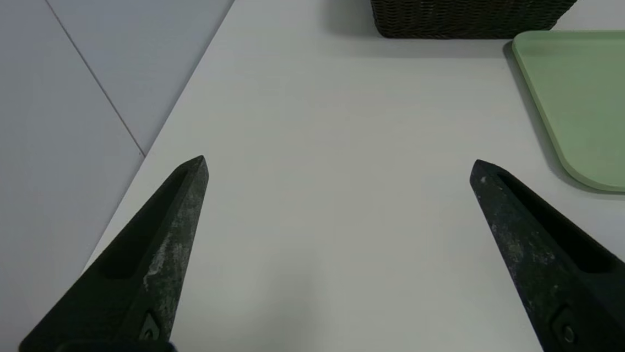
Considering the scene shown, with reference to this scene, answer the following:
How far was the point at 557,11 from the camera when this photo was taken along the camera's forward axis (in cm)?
44.0

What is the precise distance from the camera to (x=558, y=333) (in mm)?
79

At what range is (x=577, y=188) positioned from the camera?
1.044 ft

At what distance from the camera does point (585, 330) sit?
0.07m

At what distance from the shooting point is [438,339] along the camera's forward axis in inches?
9.71

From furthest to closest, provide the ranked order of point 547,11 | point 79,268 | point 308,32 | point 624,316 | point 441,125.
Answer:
point 308,32
point 547,11
point 441,125
point 79,268
point 624,316

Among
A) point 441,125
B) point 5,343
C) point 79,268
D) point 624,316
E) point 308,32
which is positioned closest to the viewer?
point 624,316

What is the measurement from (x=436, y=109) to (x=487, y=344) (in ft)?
0.82

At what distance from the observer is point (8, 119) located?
0.24 metres

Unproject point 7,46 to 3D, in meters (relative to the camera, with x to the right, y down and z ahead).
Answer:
(-0.205, -0.087, 0.239)

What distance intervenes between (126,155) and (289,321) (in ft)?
0.79

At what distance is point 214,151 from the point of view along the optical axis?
38.8cm

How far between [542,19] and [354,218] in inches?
14.82

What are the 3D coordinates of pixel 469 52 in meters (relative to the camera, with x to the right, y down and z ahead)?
(0.211, -0.166, 0.473)

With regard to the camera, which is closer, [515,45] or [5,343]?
[5,343]

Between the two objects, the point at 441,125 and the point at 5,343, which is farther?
the point at 441,125

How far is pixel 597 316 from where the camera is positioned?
0.07m

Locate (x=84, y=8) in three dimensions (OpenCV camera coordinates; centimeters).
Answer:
(-19.4, -14.2, 30.2)

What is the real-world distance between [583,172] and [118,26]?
463 mm

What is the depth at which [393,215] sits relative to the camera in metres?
0.32

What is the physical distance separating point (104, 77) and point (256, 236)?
20.5cm

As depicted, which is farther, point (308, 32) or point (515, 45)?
point (308, 32)

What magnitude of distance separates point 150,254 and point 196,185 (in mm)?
34
